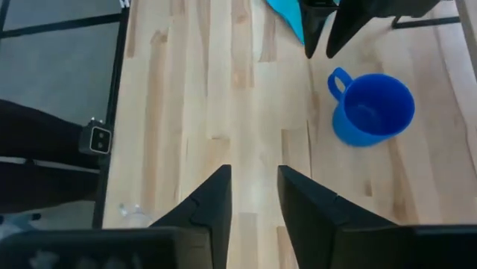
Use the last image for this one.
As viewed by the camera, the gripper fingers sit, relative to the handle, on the left.
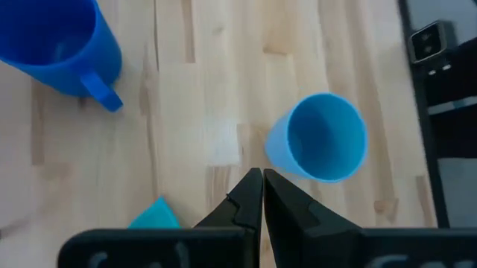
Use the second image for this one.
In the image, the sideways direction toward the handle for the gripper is left.
